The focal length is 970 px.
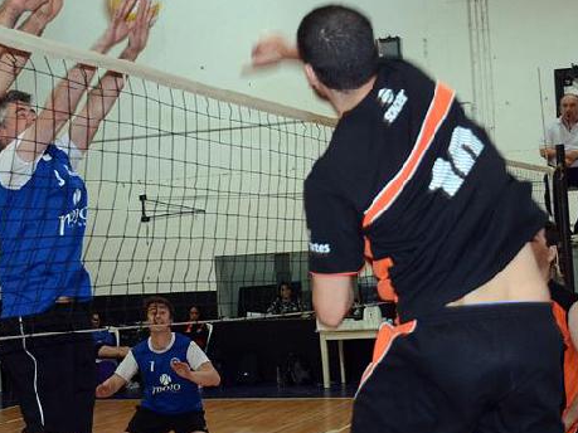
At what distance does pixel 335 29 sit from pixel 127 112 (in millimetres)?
13842

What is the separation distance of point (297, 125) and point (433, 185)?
11.9 m

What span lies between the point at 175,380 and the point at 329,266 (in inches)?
167

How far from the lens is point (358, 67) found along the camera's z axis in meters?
2.51

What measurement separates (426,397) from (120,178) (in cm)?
1407

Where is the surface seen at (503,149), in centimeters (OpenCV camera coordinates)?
(315, -99, 1429)

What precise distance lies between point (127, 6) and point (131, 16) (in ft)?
0.21

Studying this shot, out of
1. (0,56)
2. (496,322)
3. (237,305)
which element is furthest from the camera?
(237,305)

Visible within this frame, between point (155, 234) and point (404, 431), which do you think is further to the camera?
point (155, 234)

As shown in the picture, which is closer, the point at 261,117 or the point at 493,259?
the point at 493,259

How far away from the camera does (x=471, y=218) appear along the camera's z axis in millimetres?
2401

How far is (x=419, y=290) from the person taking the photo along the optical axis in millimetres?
2417

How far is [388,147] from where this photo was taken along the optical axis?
7.92 feet

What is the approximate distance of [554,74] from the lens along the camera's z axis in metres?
13.9

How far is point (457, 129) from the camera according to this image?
249cm

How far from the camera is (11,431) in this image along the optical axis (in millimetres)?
11404

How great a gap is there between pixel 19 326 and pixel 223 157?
11.6 m

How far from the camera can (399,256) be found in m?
2.44

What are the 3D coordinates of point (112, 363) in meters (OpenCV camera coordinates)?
(-2.51, 2.09, 13.78)

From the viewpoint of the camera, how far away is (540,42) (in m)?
14.2

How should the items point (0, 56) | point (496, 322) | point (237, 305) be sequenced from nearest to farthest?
1. point (496, 322)
2. point (0, 56)
3. point (237, 305)

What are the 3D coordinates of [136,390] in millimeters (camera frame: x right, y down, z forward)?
(-2333, 2671, 14831)
